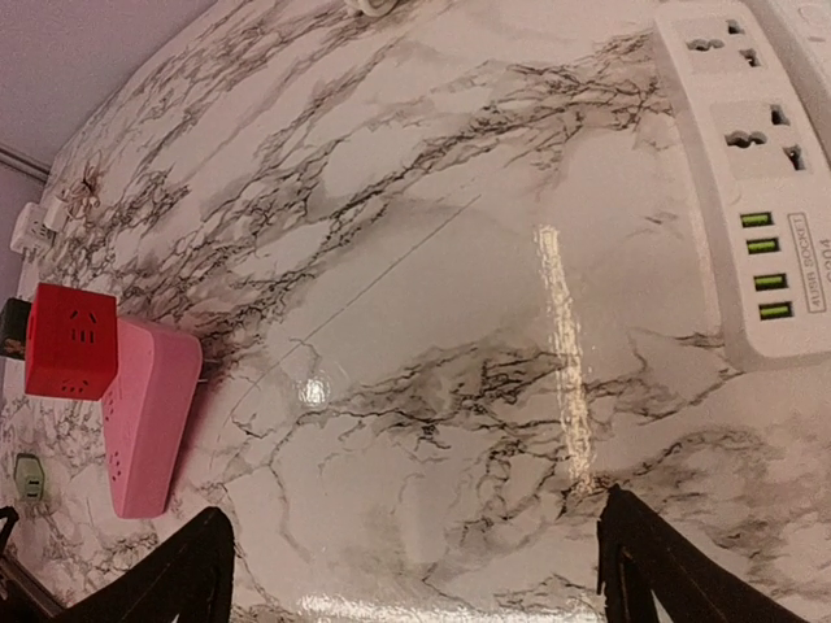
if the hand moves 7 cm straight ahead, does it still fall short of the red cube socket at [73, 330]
yes

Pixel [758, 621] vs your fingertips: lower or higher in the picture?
In the picture, pixel [758, 621] appears lower than the fingertips.

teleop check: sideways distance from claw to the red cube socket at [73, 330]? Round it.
Close to 8 in left.

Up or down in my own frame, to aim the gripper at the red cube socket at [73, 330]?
Shift down.

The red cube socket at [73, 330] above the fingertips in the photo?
Yes.

